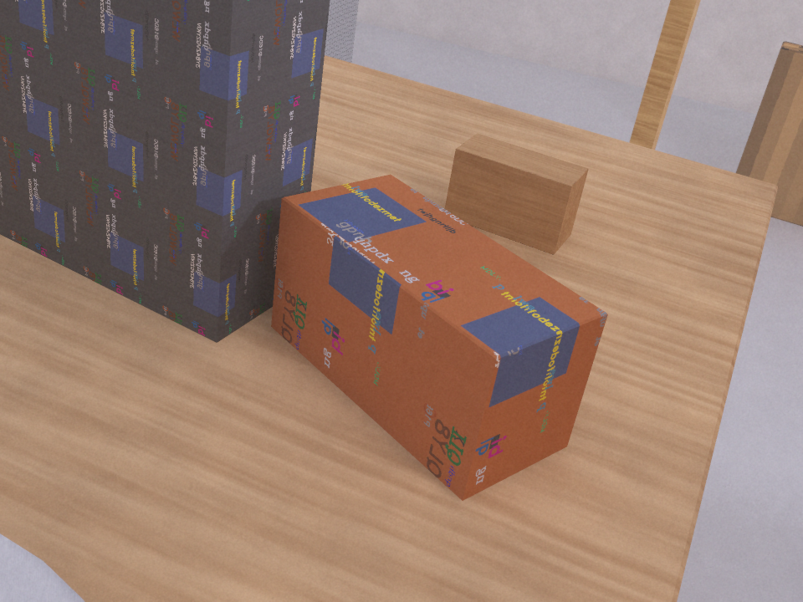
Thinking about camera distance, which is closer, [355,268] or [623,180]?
[355,268]

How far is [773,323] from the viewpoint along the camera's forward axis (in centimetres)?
191.1

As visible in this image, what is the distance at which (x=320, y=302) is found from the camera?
402 millimetres

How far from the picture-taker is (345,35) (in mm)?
2320

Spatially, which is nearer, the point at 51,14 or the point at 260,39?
the point at 260,39

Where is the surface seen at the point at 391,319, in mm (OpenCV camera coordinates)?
(-4, 7, 366)

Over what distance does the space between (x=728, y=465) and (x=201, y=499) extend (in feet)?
4.312

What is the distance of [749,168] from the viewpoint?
92.08 inches

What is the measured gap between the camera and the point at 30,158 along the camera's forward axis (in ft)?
1.441

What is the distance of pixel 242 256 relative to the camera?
1.361ft

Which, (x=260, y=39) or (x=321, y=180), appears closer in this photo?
(x=260, y=39)

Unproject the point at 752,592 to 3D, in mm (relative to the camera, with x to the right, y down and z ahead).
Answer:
(478, 397, 1271)

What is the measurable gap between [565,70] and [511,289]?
298.0 cm

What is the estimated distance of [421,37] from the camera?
328.8 centimetres

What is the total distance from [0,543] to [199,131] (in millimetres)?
174

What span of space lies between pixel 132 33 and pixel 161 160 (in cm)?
5.2

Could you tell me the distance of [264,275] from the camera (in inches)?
17.23
